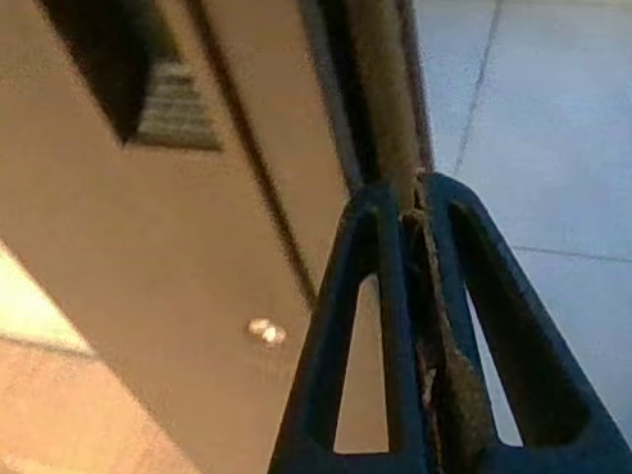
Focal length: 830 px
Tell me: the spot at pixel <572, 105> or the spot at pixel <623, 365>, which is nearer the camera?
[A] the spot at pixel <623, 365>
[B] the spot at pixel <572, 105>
[A] the spot at pixel <623, 365>
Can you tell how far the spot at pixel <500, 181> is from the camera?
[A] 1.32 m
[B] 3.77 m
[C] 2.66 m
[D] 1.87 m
[A] 1.32 m
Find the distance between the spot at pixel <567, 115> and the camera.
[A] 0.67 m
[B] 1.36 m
[B] 1.36 m
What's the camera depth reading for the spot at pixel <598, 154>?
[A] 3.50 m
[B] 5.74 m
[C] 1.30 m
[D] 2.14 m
[C] 1.30 m
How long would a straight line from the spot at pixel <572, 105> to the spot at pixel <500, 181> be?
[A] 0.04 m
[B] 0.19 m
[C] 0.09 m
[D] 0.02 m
[B] 0.19 m
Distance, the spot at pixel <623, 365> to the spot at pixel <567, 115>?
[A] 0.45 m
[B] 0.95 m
[A] 0.45 m
